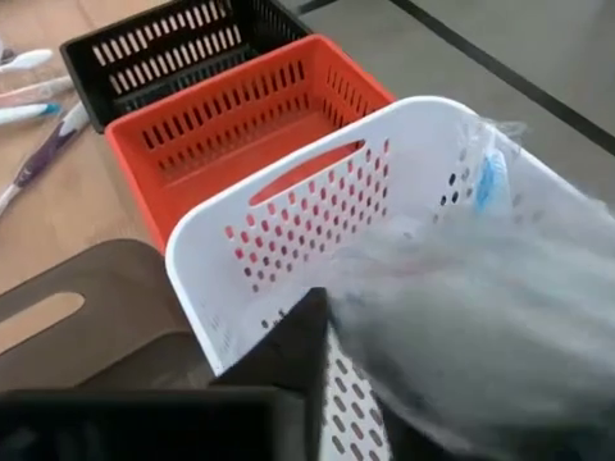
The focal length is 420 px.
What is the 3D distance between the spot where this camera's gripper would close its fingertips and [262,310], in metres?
0.12

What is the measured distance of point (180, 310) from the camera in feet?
0.70

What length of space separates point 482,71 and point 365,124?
1660 mm

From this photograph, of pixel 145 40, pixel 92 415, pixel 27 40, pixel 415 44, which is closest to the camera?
pixel 92 415

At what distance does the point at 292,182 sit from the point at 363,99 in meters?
0.10

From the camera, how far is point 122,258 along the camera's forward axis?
171 millimetres

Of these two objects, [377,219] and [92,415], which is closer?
[92,415]

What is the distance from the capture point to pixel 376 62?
1682 millimetres

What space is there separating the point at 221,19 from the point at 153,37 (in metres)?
0.06

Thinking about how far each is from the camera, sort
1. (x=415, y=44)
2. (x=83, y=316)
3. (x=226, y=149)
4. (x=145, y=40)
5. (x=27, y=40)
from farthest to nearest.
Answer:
(x=415, y=44), (x=27, y=40), (x=145, y=40), (x=226, y=149), (x=83, y=316)

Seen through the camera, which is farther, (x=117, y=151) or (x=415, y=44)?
(x=415, y=44)

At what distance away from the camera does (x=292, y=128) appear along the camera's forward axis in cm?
30.0

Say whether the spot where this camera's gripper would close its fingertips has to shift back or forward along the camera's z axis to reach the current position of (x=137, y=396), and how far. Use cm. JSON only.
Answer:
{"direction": "back", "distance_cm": 7.5}

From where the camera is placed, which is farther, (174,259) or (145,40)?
(145,40)

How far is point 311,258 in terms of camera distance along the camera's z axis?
0.752ft

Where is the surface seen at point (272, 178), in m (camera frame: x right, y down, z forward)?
(-0.015, -0.022, 0.176)

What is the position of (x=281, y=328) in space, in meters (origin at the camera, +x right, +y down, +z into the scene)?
(-0.005, 0.019, 0.079)

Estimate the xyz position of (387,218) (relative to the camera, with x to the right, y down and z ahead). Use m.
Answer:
(0.047, -0.007, 0.246)

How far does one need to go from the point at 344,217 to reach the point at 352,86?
0.09m

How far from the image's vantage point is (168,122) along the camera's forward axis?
0.25 meters

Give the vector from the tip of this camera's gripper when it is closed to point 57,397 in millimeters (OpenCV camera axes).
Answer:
(-30, -5, -75)

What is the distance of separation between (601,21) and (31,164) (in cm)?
216.5

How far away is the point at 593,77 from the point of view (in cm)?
153.3

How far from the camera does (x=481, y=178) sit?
188 millimetres

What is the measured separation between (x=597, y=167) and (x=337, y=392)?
1.46 metres

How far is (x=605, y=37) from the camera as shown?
65.03 inches

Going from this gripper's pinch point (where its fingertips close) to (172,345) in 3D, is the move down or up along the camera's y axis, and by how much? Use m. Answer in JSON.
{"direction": "down", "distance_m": 0.044}
